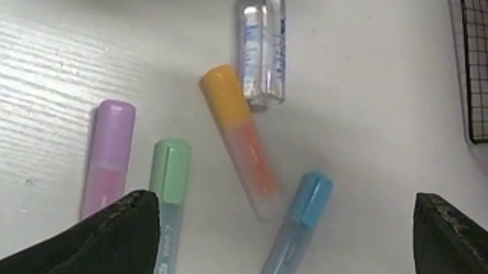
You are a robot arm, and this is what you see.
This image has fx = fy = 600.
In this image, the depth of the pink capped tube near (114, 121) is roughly 39 cm.
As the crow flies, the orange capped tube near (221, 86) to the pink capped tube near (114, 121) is 8 cm.
